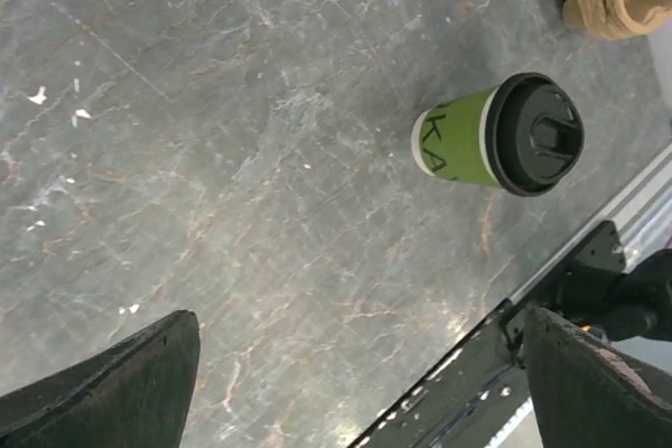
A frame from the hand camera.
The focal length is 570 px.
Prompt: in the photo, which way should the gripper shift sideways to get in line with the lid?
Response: right

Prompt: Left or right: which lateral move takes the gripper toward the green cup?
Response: right

